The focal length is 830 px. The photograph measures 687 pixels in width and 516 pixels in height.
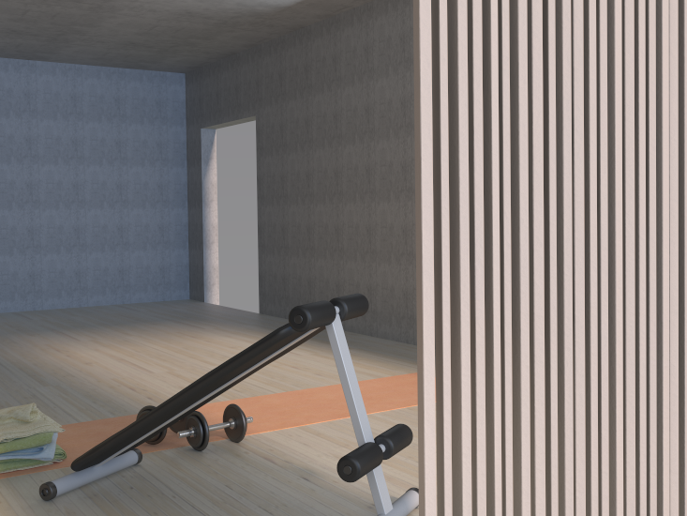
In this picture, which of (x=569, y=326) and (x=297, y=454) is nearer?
(x=569, y=326)

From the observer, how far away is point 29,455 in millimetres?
3413

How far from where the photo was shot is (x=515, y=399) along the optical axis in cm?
124

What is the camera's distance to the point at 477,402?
3.86 feet

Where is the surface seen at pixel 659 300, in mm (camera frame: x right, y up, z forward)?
(535, -72, 1399)

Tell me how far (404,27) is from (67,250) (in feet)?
16.5

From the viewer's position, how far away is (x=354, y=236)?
713 centimetres

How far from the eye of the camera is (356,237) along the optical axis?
7.10 m

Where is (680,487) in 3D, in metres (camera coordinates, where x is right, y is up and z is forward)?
(0.59, -0.40, 1.46)

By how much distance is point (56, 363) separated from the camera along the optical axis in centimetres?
593

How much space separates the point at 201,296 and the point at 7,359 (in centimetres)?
396

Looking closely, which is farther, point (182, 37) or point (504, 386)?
point (182, 37)

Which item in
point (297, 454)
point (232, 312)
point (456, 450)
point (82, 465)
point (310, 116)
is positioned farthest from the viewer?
point (232, 312)

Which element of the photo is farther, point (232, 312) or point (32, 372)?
point (232, 312)

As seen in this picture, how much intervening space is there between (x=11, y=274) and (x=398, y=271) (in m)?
4.82

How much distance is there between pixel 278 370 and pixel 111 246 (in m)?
4.87

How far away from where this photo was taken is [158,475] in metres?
3.35

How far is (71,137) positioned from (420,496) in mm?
9042

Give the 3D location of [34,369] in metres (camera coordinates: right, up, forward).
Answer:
(-2.11, -0.76, 5.73)

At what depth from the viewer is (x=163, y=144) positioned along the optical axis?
33.0 ft

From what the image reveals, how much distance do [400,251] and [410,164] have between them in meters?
0.70

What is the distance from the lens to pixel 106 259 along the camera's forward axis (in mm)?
9733

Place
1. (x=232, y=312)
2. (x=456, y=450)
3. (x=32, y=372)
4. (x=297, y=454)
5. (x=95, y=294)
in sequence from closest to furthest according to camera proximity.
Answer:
1. (x=456, y=450)
2. (x=297, y=454)
3. (x=32, y=372)
4. (x=232, y=312)
5. (x=95, y=294)
